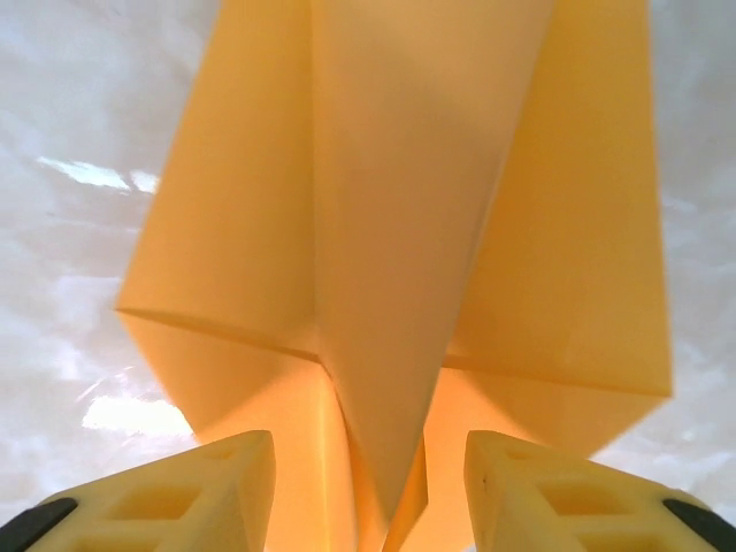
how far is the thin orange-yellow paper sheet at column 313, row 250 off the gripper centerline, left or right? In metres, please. 0.014 m to the left
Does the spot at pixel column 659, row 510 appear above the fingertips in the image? No
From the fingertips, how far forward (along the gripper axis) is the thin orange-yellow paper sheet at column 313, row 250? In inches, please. Around 1.2 in
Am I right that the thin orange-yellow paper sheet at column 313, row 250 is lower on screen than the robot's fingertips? No
